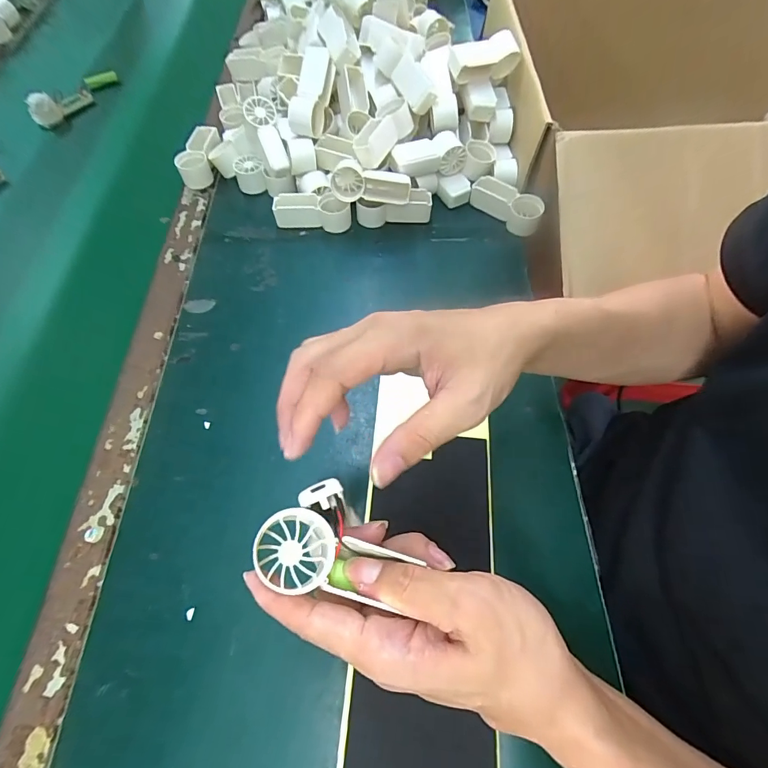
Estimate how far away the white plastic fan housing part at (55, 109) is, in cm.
66.0
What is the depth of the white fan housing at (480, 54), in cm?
49.5
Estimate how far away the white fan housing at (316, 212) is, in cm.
51.3
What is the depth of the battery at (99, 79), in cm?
70.6
